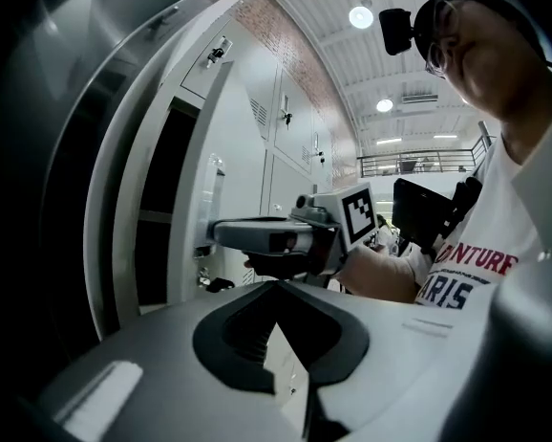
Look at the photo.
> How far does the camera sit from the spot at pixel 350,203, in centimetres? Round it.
about 15 cm
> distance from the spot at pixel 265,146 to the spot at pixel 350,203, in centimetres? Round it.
about 32 cm
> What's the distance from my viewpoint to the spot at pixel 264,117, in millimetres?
about 365 mm
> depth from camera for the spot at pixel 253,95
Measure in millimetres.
about 328 mm
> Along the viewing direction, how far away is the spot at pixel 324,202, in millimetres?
about 161 mm
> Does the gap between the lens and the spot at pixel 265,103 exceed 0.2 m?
yes
